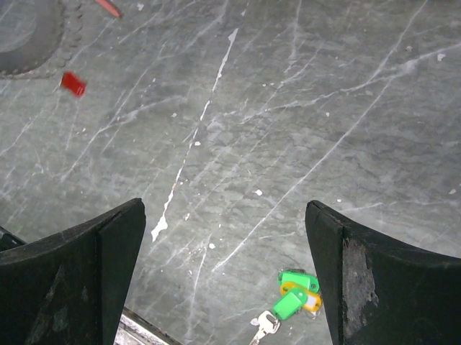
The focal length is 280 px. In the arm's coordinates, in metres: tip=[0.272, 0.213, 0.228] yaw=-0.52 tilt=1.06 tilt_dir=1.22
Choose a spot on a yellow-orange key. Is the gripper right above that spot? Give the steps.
Yellow-orange key: at (312, 305)
Where the gripper would land: (285, 208)
Gap right in the image ≈ 0.030 m
Gap up in the image ≈ -0.111 m
Image right, in the arm's axes = (cos(yaw), sin(yaw)) = (cos(-0.52), sin(-0.52)) = (0.868, -0.497)
Image up, in the arm's axes = (-sin(yaw), cos(yaw)) = (0.497, 0.868)
Move = gap right × image right + gap up × image up = 0.030 × (0.868, -0.497) + (-0.111) × (0.497, 0.868) = (-0.029, -0.111) m
New position = tip + move = (0.272, 0.213) + (-0.029, -0.111) = (0.243, 0.102) m
Distance to move = √((-0.029)² + (-0.111)²) = 0.115 m
Lined up (within 0.02 m)? 0.115 ≥ 0.02, so no
